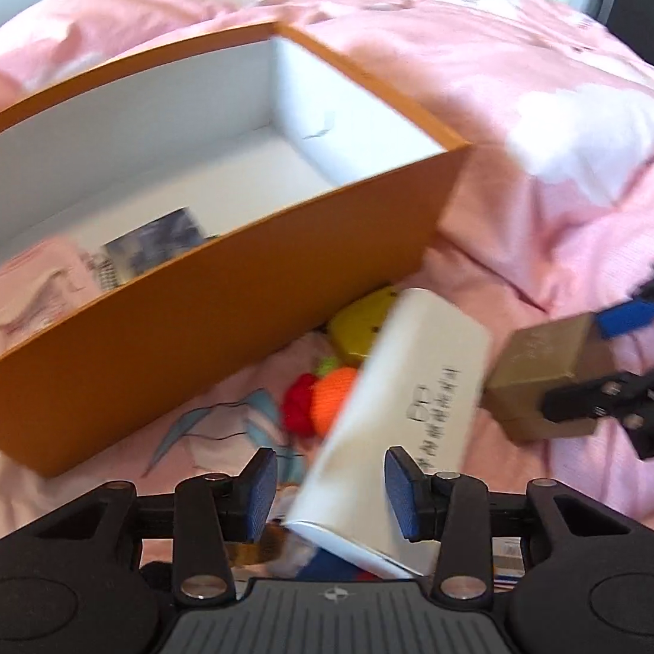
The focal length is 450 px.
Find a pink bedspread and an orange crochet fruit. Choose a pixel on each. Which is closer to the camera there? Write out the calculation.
Pink bedspread: at (601, 167), depth ≈ 25.7 cm
Orange crochet fruit: at (331, 391), depth ≈ 23.0 cm
Depths: 23.0 < 25.7
Closer: orange crochet fruit
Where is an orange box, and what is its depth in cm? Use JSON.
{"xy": [321, 177], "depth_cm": 32.5}
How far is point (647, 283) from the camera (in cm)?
19.5
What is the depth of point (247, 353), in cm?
24.3
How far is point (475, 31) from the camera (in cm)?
32.2
